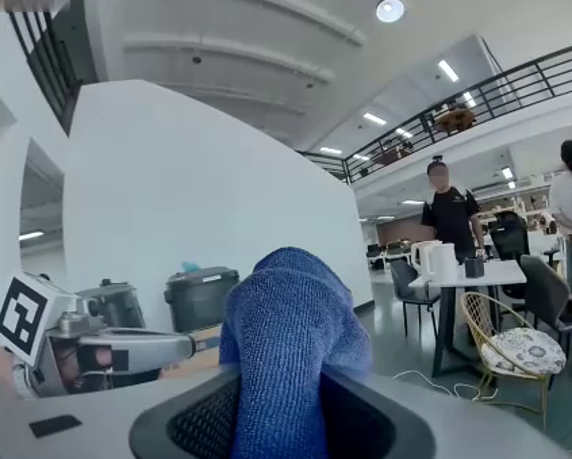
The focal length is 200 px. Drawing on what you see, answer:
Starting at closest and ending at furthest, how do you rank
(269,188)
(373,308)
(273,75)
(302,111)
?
(269,188)
(373,308)
(273,75)
(302,111)

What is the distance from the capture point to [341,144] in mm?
8027

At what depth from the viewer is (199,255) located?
200.4 centimetres

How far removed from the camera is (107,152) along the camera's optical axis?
1768mm

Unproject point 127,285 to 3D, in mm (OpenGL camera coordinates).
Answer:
(-1371, -434, -1456)

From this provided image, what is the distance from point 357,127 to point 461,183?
13.474ft

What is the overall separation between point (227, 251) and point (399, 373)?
6.580ft

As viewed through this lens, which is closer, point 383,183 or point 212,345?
point 212,345

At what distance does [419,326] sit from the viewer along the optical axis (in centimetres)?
198.4

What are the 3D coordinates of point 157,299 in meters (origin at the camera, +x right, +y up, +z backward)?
(-1.235, -0.638, -1.681)

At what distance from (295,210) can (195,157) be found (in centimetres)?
140.2

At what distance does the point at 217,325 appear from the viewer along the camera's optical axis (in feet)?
4.112

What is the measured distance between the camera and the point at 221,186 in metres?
2.306

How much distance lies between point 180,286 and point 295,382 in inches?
57.77

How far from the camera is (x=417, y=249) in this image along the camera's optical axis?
1.265 metres

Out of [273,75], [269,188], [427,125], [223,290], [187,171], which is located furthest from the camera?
[273,75]

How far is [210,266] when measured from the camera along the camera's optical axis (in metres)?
2.032

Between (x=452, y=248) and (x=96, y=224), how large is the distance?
2.879 metres

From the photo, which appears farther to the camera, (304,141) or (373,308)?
(304,141)

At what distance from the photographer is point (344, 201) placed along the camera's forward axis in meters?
3.317

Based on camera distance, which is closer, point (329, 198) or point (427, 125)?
point (329, 198)

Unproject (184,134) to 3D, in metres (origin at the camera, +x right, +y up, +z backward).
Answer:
(-1.188, 1.157, -2.240)

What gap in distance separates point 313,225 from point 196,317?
78.72 inches
